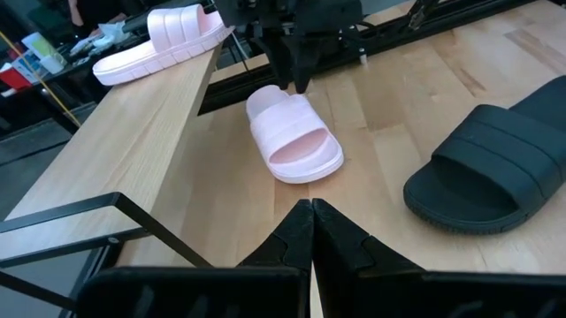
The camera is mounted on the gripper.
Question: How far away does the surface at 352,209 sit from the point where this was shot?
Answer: 32.5 centimeters or so.

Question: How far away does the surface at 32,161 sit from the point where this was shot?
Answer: 316.1 centimeters or so.

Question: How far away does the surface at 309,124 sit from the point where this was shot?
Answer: 37.4 centimeters or so.

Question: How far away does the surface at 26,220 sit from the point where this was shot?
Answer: 20.8 centimeters or so.

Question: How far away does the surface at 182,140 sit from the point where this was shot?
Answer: 28.0 centimeters or so.

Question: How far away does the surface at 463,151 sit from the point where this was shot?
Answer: 26.3 centimeters or so.

